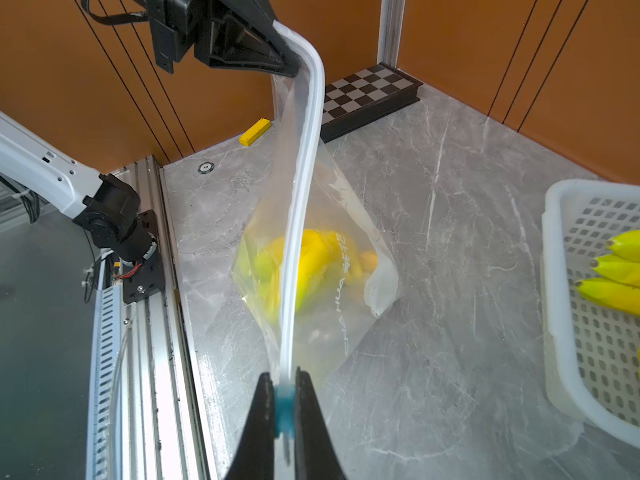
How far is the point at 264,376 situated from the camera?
9.0cm

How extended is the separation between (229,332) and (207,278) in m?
0.10

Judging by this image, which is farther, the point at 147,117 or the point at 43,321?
the point at 147,117

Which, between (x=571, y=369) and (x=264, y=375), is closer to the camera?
(x=264, y=375)

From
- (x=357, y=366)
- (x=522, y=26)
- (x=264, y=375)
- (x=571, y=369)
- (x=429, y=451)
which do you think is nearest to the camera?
(x=264, y=375)

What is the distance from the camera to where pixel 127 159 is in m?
0.65

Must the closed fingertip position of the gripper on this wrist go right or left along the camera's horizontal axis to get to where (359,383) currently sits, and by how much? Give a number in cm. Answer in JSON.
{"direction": "right", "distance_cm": 5.8}

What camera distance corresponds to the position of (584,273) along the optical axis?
0.41 m

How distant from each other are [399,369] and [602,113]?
0.52 metres

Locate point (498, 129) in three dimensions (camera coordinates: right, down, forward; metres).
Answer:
(0.361, -0.212, 0.601)

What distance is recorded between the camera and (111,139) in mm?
600

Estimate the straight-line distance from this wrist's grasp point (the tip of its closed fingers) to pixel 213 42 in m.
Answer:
0.23

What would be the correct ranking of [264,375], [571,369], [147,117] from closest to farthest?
[264,375], [571,369], [147,117]

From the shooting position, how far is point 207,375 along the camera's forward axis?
356 millimetres

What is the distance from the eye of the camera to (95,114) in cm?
55.4

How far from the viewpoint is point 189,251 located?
1.569 ft

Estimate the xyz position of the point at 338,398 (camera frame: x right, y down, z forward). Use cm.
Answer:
(1.9, 18.0, 33.7)

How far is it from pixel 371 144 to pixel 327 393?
18.60 inches

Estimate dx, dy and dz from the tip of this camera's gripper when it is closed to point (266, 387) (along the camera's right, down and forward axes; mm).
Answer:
(-5, -6, -12)

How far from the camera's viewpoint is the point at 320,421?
2.85 inches

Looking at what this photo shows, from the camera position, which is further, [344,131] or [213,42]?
[344,131]

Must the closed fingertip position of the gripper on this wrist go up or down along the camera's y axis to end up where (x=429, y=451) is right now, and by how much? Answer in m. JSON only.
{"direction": "down", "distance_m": 0.161}

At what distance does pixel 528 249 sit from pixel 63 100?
91.0 cm

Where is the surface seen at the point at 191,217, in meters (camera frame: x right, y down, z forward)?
(-0.269, -0.043, 0.526)

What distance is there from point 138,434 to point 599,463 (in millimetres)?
500

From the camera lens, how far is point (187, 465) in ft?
1.00

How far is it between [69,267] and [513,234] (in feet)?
2.60
